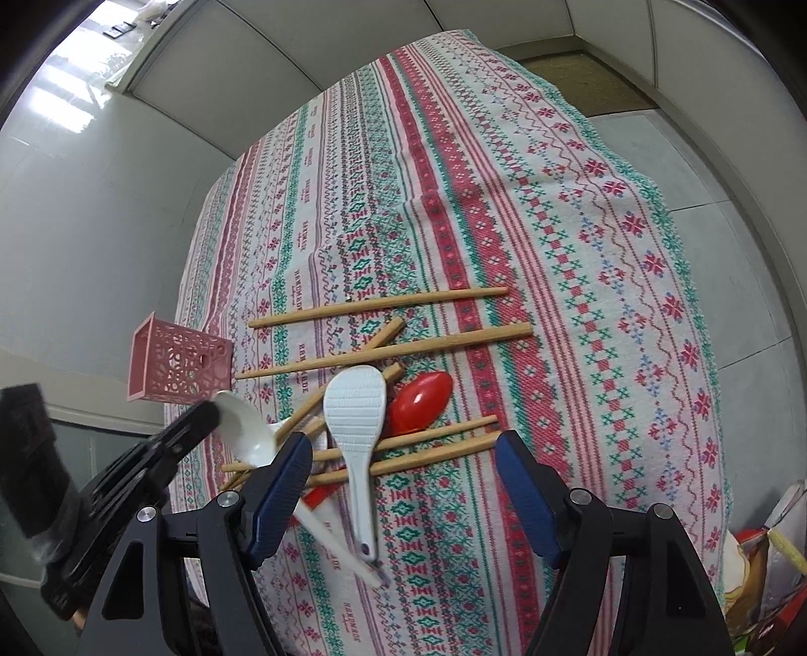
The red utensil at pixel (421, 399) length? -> It measures roughly 5.4 centimetres.
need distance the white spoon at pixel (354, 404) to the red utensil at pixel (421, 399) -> Somewhere around 4.3 centimetres.
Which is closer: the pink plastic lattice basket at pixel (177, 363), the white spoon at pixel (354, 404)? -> The closer one is the white spoon.
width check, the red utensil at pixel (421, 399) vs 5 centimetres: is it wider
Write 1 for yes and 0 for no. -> 0
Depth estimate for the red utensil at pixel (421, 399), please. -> The depth is 18.5 centimetres.
